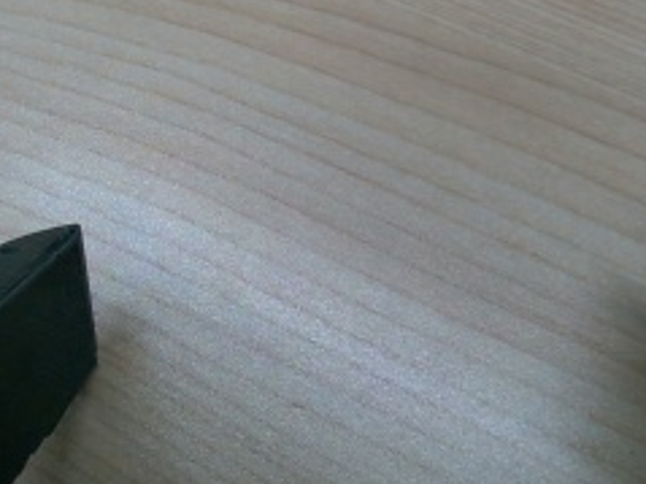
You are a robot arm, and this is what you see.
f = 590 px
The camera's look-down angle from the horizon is 69°.
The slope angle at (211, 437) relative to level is 0°.
